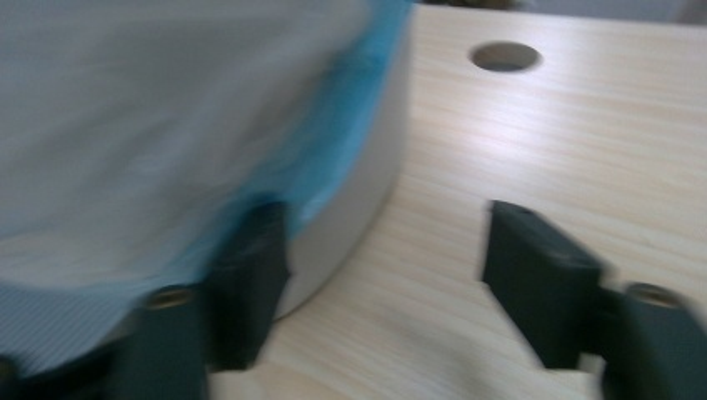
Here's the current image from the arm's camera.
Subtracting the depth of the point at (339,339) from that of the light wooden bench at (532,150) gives 5.9 centimeters.
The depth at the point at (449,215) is 17.5 centimeters.
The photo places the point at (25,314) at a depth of 15.9 centimeters.
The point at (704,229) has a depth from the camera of 15.6 centimeters.
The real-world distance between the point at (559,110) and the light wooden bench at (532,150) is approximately 4.4 centimeters.
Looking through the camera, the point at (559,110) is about 22.0 centimeters away.
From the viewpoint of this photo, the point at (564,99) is 22.7 centimeters away.
